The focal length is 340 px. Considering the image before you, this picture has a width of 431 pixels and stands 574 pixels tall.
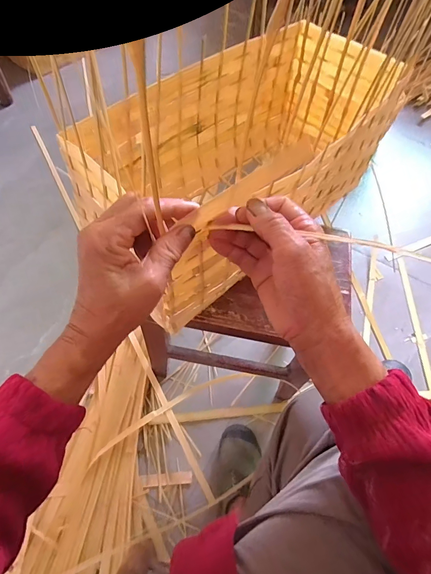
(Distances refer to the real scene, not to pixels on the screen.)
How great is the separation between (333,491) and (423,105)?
149.6cm

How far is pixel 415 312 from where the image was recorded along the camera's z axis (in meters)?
0.911

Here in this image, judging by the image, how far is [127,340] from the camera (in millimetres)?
796

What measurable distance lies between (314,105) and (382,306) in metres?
0.565

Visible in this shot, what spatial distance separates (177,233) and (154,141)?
0.817ft

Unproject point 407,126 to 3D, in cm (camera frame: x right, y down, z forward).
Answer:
(72.1, -60.3, 129.5)

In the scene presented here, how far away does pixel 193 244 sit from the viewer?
0.337 meters

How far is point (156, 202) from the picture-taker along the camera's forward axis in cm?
25.7

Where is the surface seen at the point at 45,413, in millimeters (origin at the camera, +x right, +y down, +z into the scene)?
(-120, 89, 243)

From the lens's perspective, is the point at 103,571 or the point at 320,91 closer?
the point at 320,91

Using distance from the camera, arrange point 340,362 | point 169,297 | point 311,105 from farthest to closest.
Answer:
point 311,105 > point 169,297 > point 340,362

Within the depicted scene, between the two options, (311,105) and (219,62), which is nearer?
(219,62)

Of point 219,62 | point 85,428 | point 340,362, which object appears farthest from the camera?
point 85,428

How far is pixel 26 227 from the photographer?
40.48 inches

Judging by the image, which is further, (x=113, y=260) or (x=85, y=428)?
(x=85, y=428)

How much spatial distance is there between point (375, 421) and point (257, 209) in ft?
0.594

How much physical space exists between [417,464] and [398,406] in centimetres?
3.5

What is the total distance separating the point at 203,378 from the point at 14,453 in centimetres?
59.8

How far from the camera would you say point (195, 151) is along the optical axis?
544 millimetres

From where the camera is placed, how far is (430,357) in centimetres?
88.9

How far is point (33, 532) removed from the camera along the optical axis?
0.652m

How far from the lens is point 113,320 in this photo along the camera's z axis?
0.856 feet

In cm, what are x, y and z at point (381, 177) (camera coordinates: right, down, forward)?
(57.0, -37.5, 118.1)
